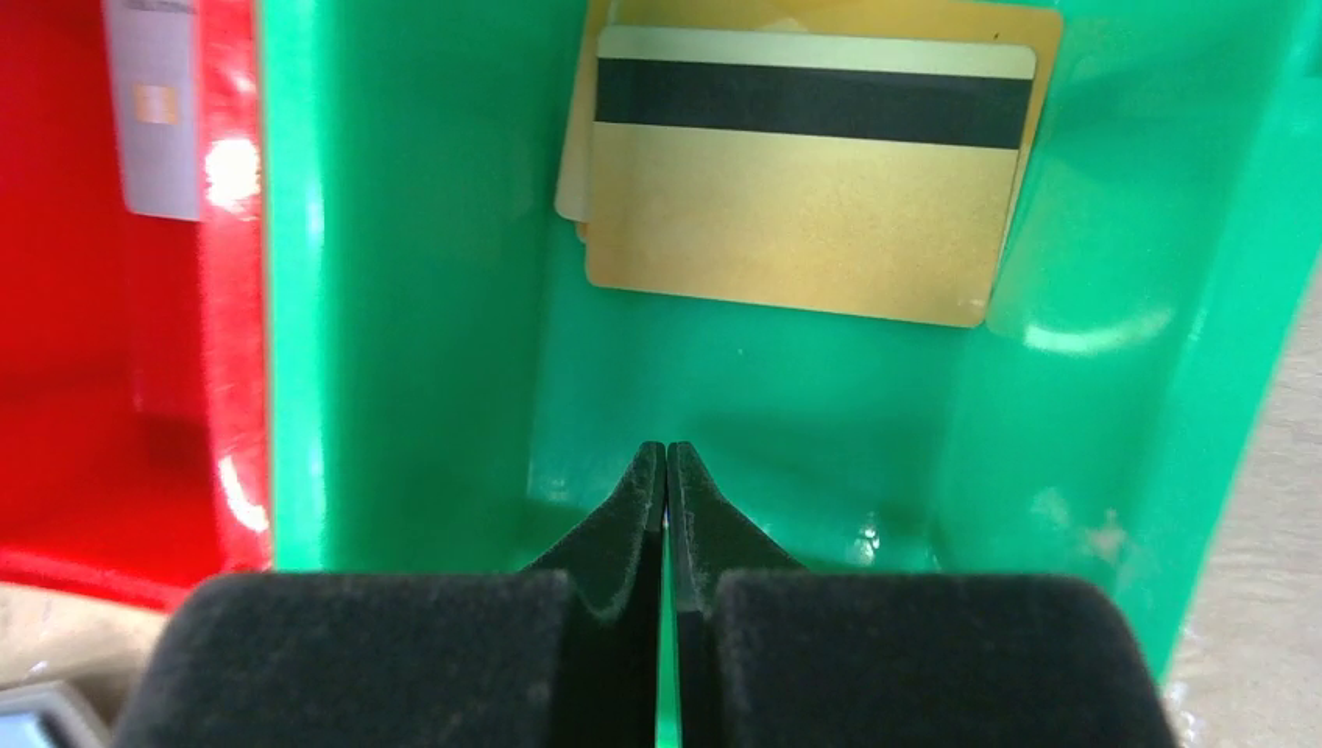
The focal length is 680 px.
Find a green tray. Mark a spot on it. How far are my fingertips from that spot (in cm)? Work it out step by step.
Where the fingertips would meet: pixel (666, 454), depth ~ 15.0 cm
Green tray: pixel (423, 312), depth ~ 10.9 cm
Ahead = object depth - fingertip depth = 10.9 - 15.0 = -4.1 cm
Right of the fingertips ~ -3.9 cm
Down from the fingertips ~ -2.7 cm
Distance = sqrt(ahead**2 + right**2 + down**2) = sqrt((-4.1)**2 + (-3.9)**2 + (-2.7)**2) = 6.3 cm
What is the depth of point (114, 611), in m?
0.221
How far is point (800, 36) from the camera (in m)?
0.132
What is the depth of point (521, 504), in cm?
17.1
